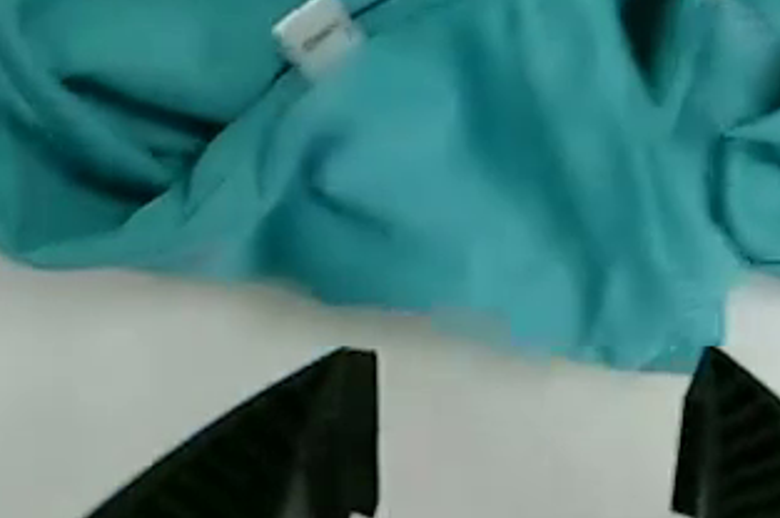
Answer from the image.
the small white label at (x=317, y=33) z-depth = 9.0 inches
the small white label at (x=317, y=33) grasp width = 0.6 inches
